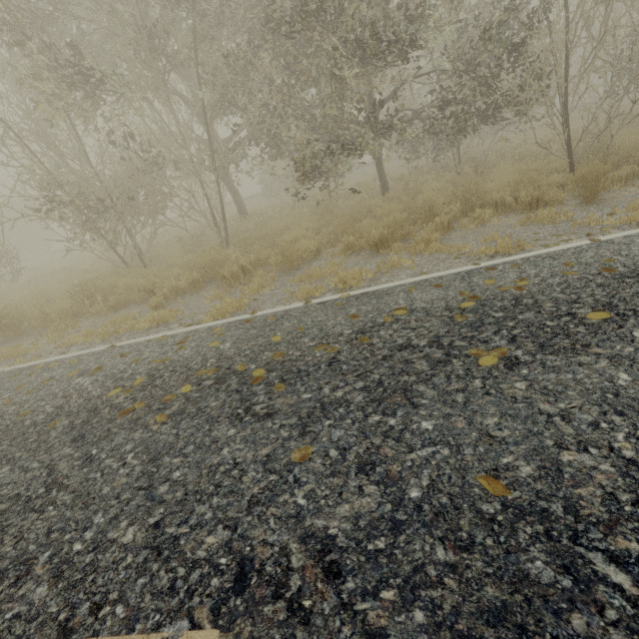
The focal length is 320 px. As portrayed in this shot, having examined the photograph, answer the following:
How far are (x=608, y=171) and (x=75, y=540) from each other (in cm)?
813

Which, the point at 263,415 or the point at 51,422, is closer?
the point at 263,415

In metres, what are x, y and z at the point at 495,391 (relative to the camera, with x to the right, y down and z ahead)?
(1.13, 0.46, 2.05)

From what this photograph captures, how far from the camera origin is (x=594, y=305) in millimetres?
2646

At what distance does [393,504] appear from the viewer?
1.57 m

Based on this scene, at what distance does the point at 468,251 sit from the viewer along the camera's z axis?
507cm

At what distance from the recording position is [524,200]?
6047 millimetres

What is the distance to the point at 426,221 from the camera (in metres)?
6.93

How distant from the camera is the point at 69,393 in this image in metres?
3.65

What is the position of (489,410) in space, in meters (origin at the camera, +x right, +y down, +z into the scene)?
(1.03, 0.55, 1.93)

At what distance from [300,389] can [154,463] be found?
1149 mm

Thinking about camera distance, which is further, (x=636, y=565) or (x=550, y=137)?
(x=550, y=137)

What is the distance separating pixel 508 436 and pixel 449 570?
2.56ft

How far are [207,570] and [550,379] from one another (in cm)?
221

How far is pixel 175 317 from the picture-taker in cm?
566

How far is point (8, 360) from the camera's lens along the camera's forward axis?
6.05 m

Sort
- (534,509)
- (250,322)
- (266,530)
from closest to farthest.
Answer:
(534,509) < (266,530) < (250,322)

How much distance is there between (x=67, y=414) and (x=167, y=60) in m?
10.2

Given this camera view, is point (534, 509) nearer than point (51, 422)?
Yes

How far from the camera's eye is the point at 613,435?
160cm

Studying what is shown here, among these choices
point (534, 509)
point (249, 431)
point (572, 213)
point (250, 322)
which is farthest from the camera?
point (572, 213)

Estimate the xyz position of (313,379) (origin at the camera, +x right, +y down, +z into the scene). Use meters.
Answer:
(-0.05, 0.51, 2.68)

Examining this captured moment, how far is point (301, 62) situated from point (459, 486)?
9308mm
